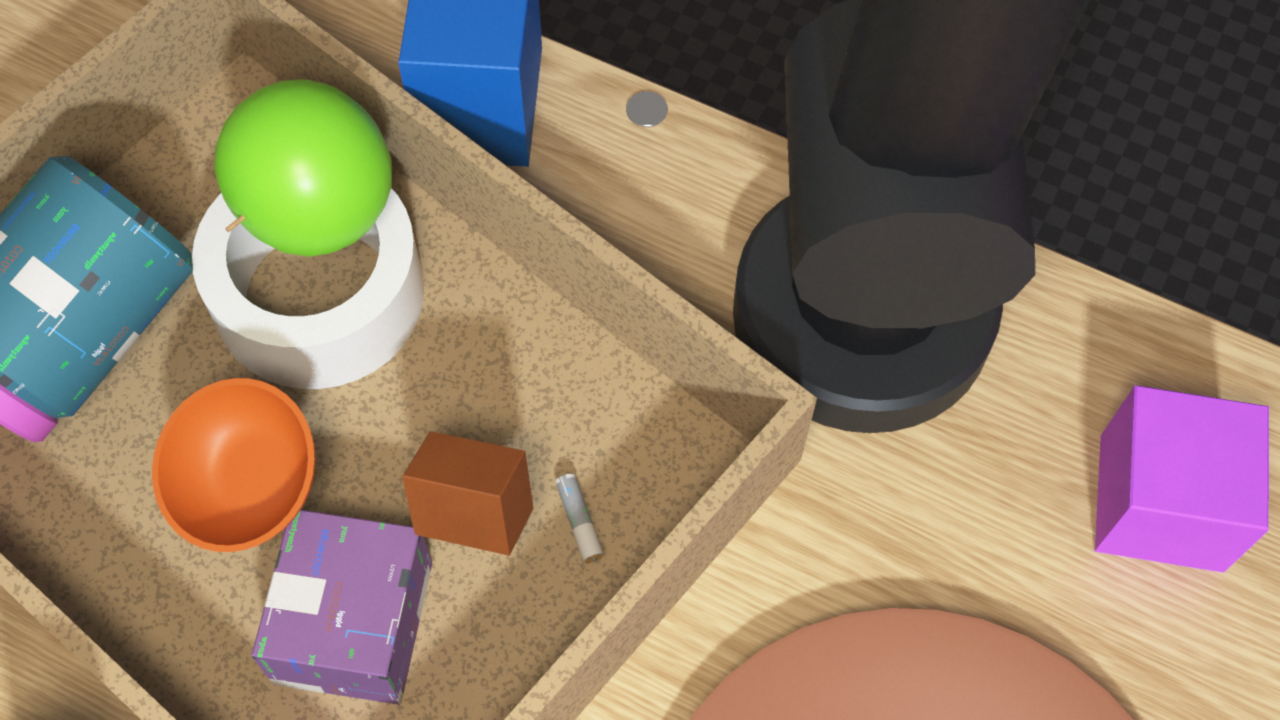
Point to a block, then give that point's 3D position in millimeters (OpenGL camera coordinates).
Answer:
(469, 492), at (-73, -57, -693)

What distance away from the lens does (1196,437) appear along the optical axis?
2.439ft

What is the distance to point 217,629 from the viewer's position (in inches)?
29.95

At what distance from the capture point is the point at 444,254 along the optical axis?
850mm

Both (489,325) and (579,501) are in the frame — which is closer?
(579,501)

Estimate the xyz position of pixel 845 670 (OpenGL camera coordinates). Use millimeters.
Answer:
(95, -144, -745)

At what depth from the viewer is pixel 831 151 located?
26.34 inches

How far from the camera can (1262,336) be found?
72.18 inches

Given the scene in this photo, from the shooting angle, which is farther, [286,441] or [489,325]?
[489,325]

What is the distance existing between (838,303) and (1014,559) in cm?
17.2

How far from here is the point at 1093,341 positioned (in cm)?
83.4

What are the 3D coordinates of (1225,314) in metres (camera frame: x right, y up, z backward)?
(0.672, 0.052, -1.845)

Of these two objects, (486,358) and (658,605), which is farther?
(486,358)

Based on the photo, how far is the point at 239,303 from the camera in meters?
0.783

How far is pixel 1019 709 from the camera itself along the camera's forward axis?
0.739m

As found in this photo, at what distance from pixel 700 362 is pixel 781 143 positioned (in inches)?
6.72

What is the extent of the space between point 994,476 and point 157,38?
48.6 centimetres

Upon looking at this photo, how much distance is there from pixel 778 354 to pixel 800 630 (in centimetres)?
13.6
